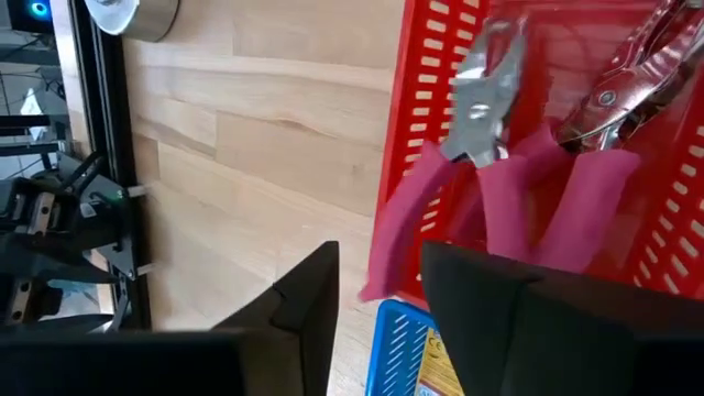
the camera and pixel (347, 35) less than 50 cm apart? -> Yes.
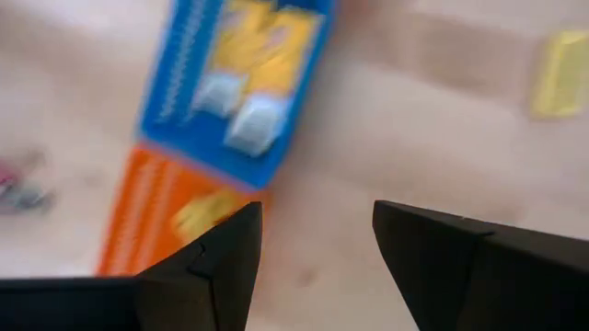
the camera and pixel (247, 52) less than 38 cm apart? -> Yes.
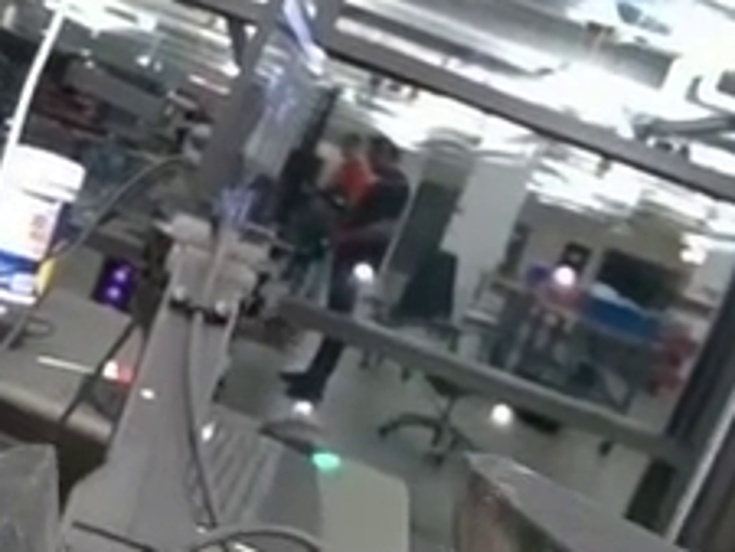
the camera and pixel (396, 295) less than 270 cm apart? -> No.
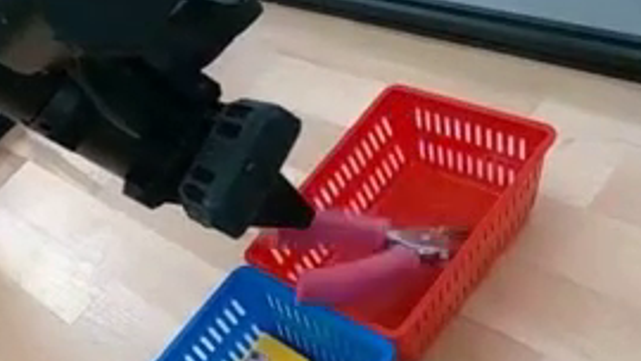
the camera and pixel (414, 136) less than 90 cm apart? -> Yes.
